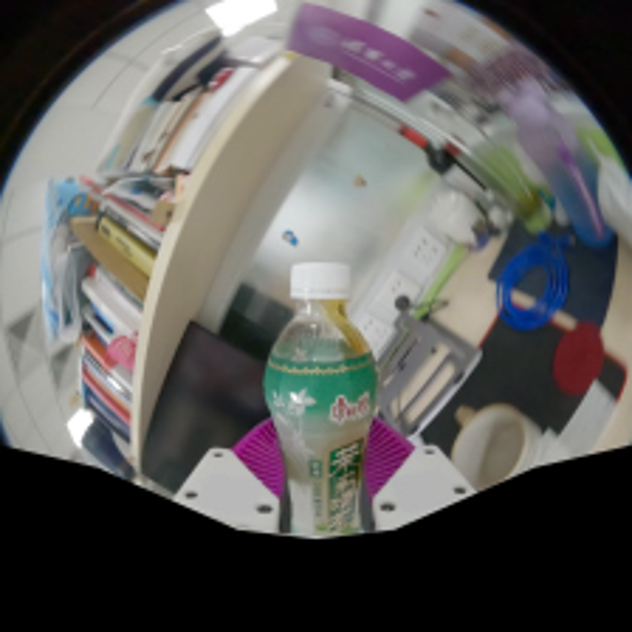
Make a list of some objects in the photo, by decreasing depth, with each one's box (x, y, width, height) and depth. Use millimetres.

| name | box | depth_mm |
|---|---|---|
| black monitor | [141, 324, 130, 170] | 522 |
| book | [96, 217, 59, 59] | 336 |
| beige mug | [451, 403, 91, 88] | 201 |

